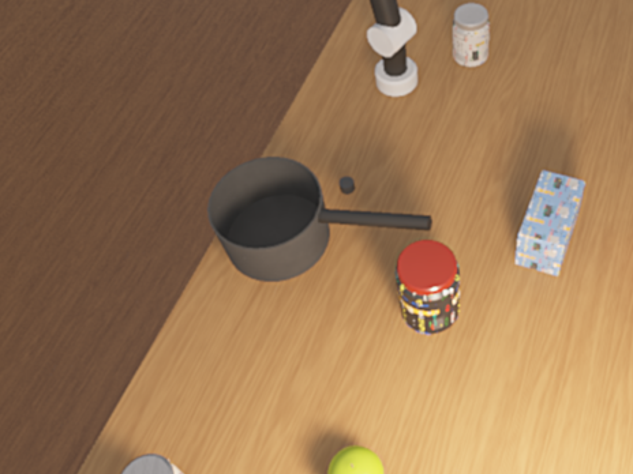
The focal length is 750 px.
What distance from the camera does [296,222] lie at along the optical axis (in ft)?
3.947

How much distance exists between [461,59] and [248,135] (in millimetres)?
1279

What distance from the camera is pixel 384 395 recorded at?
1024 millimetres

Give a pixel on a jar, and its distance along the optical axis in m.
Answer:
[471, 34], 1.271 m

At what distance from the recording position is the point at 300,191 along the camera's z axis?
1.215 metres

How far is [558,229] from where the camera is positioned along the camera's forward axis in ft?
3.371

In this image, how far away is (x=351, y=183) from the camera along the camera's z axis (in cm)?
121.3

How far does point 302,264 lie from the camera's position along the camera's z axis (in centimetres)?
113.4

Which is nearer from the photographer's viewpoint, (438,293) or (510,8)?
(438,293)

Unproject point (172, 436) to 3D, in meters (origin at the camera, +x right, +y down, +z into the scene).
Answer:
(-0.192, 0.269, 1.045)

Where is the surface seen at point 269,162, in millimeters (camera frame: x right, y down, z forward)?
(-72, -115, 1174)

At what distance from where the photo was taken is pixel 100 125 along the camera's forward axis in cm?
263.7

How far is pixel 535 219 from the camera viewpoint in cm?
104.3

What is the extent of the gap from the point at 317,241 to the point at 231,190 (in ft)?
0.541

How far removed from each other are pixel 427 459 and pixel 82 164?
6.224 feet

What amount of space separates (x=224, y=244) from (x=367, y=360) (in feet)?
0.872
